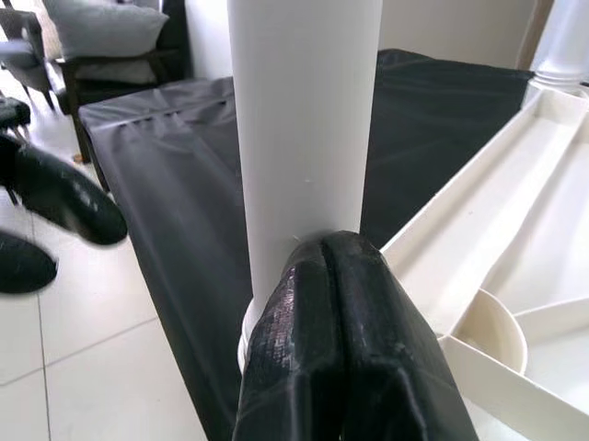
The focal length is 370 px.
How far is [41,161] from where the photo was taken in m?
0.174

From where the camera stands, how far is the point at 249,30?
0.252 feet

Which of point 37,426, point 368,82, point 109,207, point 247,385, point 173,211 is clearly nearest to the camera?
point 247,385

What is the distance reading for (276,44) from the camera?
77 mm

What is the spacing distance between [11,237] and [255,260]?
104 mm

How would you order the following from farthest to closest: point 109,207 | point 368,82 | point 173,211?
point 173,211 > point 109,207 > point 368,82

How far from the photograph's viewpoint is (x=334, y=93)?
0.082 m

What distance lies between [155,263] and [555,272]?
11.09 inches

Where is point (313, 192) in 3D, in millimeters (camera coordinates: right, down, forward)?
(5, -6, 91)

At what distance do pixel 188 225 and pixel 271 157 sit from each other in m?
0.265

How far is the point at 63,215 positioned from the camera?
0.565ft

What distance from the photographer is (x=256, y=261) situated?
106 millimetres

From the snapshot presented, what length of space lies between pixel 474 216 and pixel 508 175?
3.15 inches

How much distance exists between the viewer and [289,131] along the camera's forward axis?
85mm

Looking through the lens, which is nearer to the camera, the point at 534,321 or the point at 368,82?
the point at 368,82

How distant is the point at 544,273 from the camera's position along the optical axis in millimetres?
233

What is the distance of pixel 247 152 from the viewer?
0.093 meters

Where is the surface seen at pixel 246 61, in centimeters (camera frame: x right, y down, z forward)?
(-1.0, -3.5, 8.0)

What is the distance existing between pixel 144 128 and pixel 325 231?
531mm

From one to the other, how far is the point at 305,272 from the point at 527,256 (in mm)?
230

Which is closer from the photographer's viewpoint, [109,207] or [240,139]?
[240,139]

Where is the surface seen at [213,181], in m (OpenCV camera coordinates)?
(-0.088, -0.042, 0.414)

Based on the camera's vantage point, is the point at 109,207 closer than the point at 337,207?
No
